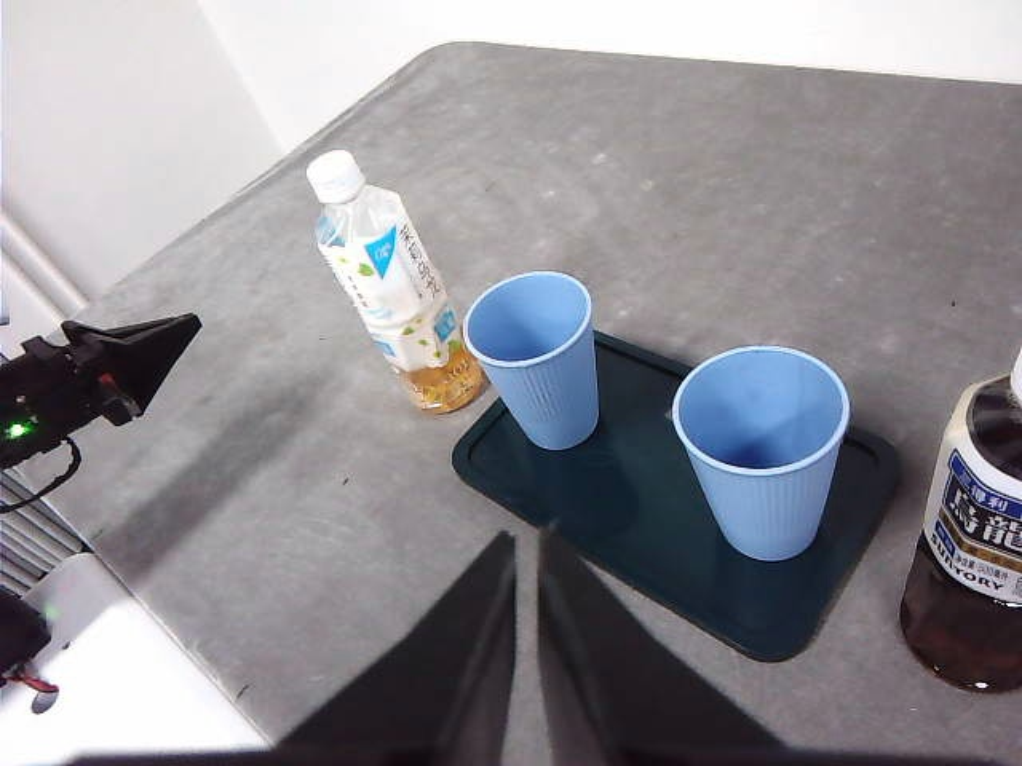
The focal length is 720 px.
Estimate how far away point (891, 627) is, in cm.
37.8
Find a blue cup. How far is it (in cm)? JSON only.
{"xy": [530, 323], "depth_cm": 48.6}
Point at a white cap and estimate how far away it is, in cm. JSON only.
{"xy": [336, 176], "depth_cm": 42.8}
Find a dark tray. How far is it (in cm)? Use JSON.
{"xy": [623, 495], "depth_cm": 46.4}
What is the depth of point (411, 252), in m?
0.464
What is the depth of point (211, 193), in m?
1.394
